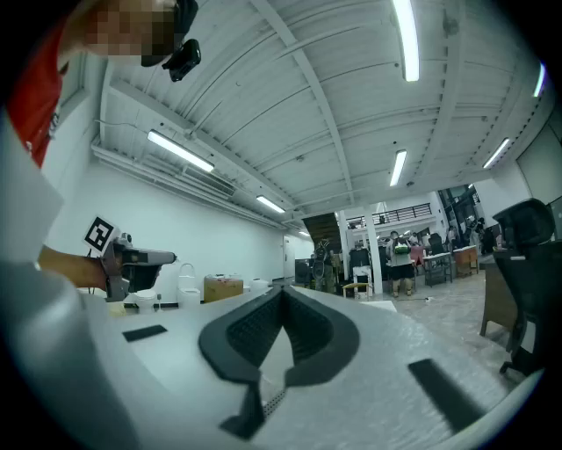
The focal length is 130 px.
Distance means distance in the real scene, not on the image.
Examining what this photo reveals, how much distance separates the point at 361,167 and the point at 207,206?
13.034ft

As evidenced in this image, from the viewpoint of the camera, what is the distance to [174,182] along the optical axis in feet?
7.450

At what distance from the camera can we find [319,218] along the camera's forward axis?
4.957 metres

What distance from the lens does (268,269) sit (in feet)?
16.044

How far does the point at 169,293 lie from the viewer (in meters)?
2.144

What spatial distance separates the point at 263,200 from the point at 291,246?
146.30 inches

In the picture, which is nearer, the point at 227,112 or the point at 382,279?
the point at 227,112

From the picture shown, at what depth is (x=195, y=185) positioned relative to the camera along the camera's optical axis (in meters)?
2.581

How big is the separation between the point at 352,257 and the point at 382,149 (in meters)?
2.983

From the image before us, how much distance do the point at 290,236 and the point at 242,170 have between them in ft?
15.209

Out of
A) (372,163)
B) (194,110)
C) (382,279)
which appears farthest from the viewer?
(382,279)

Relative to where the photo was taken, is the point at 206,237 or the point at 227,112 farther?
the point at 206,237

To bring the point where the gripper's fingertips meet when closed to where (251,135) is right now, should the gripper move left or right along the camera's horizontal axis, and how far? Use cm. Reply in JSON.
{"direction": "left", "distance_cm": 47.4}

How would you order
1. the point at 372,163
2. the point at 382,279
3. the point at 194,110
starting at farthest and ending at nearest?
the point at 382,279, the point at 372,163, the point at 194,110

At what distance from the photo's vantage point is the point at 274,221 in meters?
5.070

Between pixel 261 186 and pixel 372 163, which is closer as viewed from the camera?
pixel 372 163

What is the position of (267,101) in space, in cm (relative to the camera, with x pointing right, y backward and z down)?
(-18.7, -133.4, -152.4)

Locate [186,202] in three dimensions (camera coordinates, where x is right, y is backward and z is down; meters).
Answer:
(-2.409, -2.905, -0.481)

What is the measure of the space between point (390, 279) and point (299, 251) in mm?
4386

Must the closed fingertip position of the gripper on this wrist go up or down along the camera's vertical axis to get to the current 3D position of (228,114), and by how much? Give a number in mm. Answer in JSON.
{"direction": "up", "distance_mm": 1526}

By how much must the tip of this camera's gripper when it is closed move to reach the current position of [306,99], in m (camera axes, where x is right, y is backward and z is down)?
(0.310, -1.208, -1.599)

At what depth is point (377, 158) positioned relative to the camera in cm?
222.8

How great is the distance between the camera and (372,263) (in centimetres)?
314.2

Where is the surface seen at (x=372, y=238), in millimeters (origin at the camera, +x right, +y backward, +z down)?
(2571, -3319, 482)

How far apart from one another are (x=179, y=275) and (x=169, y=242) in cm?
77.7

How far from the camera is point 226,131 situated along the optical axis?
5.651ft

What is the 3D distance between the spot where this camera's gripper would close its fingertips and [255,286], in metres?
3.954
